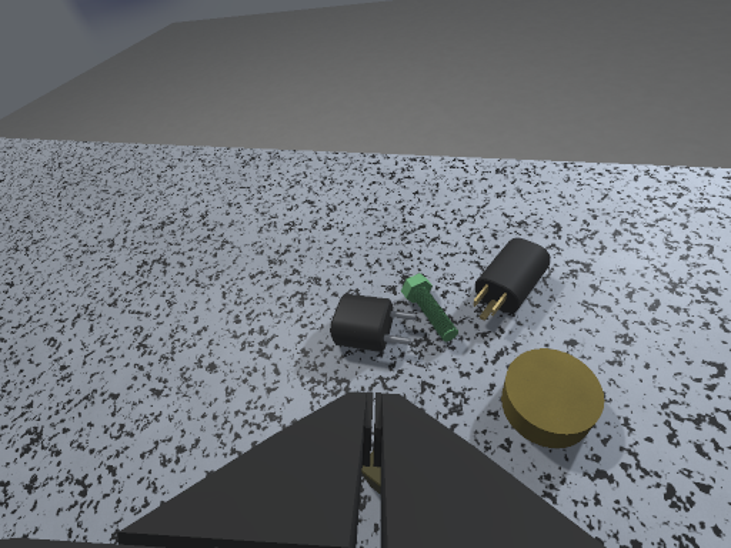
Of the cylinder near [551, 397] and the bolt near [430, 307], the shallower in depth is the cylinder.
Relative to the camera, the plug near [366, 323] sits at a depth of 239 millimeters.
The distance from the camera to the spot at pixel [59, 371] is 285 millimeters.
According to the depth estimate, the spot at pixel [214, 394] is 251 millimeters from the camera.
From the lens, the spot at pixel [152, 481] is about 220 millimeters away.
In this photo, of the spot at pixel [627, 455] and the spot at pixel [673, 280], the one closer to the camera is the spot at pixel [627, 455].
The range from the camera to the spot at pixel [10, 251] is 405 millimeters.
